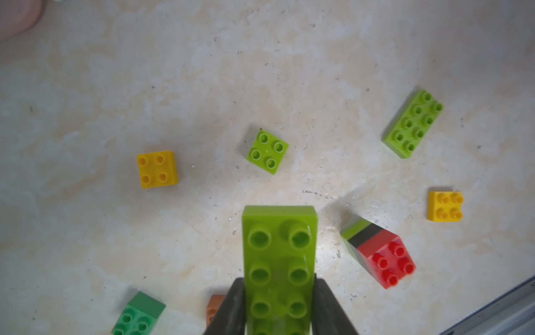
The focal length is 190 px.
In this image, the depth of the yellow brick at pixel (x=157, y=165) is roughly 17.8 cm.
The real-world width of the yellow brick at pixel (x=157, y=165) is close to 3.4 cm.
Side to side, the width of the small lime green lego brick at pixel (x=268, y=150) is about 3.0 cm.
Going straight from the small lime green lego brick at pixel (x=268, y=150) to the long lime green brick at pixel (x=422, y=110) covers 16.1 cm.
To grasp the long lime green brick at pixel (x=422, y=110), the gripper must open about 3.1 cm.
